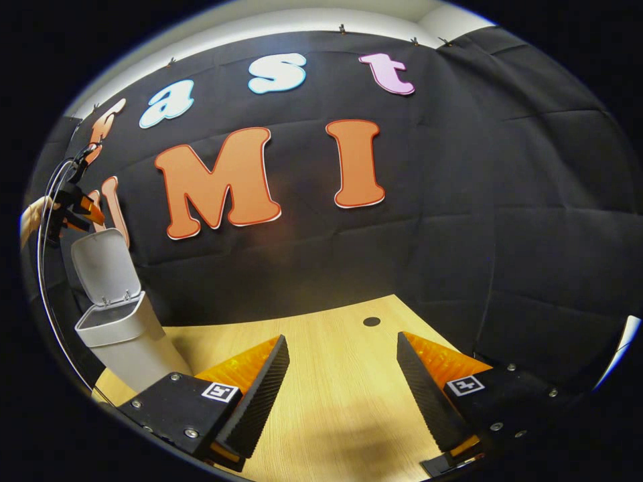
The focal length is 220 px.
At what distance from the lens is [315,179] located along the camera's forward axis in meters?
0.594

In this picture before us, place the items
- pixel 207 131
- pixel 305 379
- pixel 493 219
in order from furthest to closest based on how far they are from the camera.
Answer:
1. pixel 493 219
2. pixel 207 131
3. pixel 305 379

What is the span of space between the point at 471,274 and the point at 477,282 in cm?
6.0

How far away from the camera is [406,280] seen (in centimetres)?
73.9

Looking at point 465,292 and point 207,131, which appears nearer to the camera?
point 207,131

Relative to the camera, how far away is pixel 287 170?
57.1cm

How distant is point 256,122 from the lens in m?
0.520

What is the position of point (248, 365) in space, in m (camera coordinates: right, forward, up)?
(-0.043, 0.097, -0.079)

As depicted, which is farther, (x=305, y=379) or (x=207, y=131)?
(x=207, y=131)

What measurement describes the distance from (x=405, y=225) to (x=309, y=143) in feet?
1.415

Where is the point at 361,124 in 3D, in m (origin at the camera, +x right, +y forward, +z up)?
(0.119, 0.576, 0.419)

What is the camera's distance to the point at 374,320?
1.935ft

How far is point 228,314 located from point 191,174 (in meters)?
0.520

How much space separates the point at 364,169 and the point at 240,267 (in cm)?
50.7

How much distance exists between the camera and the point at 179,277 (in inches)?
22.78

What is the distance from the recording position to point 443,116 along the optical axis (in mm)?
595

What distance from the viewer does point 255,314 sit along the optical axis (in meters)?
0.666
